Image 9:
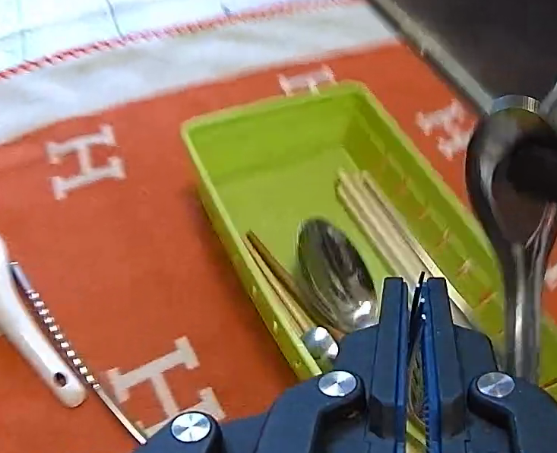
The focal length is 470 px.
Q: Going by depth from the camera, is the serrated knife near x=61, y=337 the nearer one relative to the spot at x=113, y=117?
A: yes
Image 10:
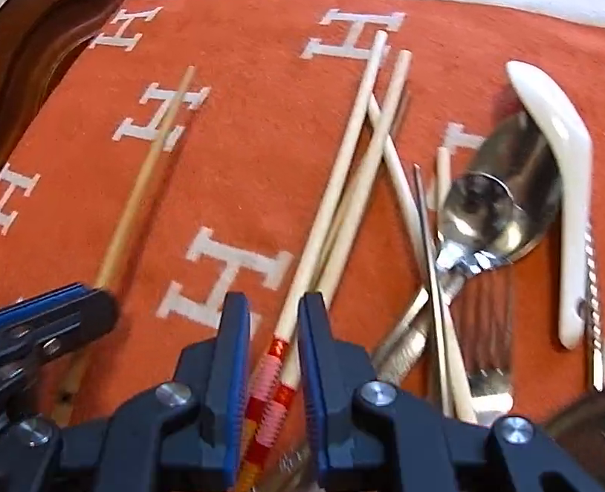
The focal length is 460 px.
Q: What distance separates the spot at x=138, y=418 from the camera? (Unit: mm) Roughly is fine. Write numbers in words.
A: seventy-four millimetres
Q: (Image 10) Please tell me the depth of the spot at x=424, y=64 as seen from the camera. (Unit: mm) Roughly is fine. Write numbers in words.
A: two hundred six millimetres
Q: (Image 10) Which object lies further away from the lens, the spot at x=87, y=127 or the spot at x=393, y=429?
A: the spot at x=87, y=127
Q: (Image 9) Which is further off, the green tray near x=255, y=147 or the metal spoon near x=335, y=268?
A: the green tray
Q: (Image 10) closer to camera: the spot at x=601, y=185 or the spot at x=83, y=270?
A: the spot at x=601, y=185
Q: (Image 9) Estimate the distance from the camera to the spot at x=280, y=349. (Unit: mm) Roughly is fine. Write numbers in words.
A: two hundred thirty-three millimetres
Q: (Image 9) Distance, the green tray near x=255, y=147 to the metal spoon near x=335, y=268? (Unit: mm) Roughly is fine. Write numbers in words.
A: ninety millimetres
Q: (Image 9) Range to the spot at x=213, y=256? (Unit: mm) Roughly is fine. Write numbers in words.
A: two hundred fifty-six millimetres
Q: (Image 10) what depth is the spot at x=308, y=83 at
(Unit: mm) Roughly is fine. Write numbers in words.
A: two hundred nineteen millimetres
